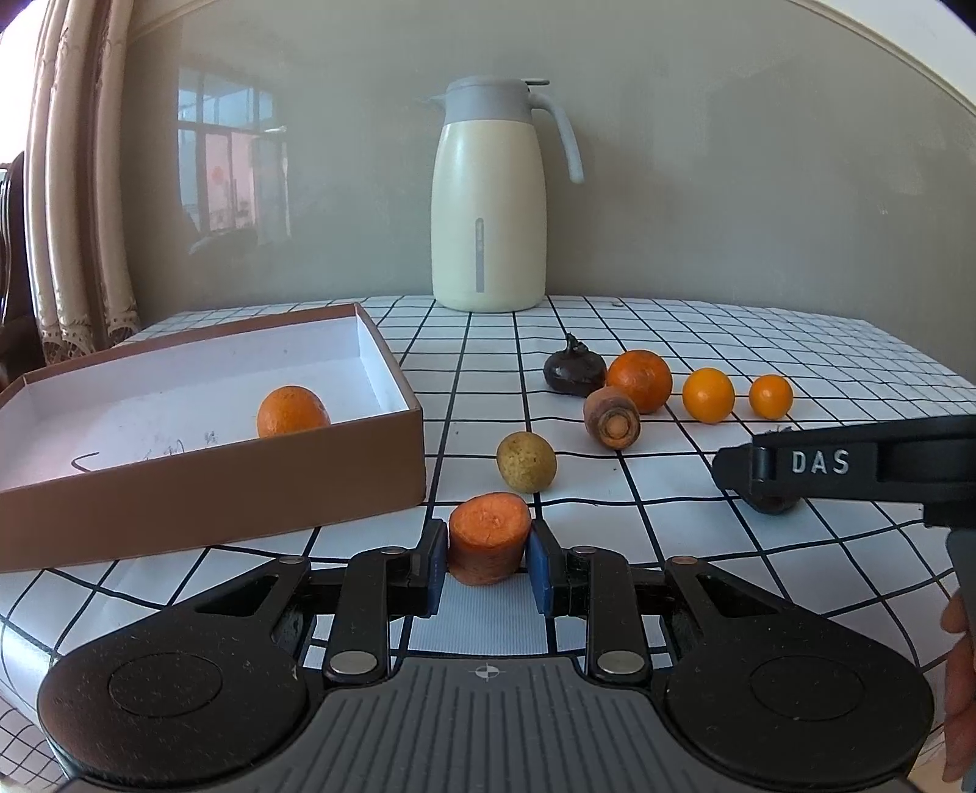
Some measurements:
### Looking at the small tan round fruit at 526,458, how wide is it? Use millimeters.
Approx. 26 mm.

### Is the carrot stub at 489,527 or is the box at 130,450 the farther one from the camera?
The box.

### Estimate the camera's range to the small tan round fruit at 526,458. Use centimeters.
Approx. 19.4 cm.

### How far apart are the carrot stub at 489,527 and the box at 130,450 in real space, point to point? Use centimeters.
Approx. 24.5 cm.

